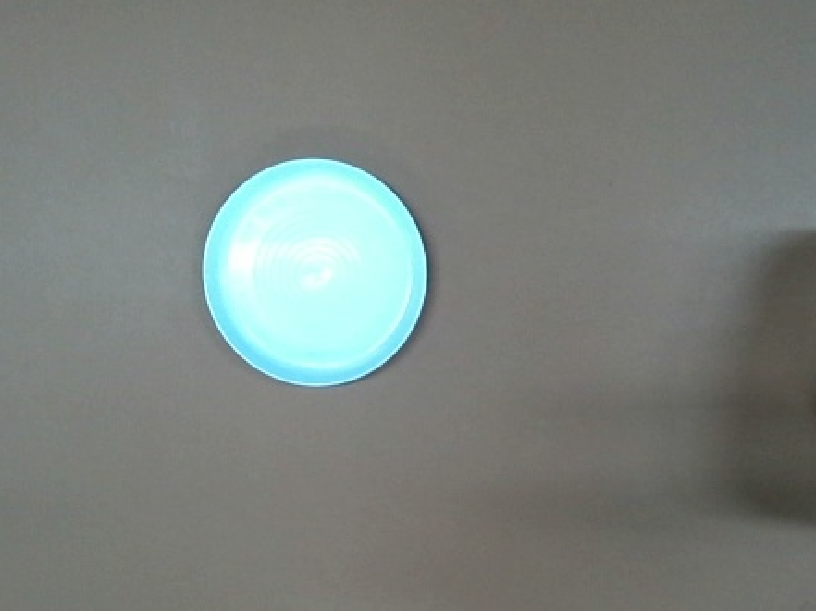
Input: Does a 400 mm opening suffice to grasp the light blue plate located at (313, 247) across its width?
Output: yes
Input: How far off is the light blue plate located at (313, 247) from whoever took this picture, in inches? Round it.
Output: That's 24 in.
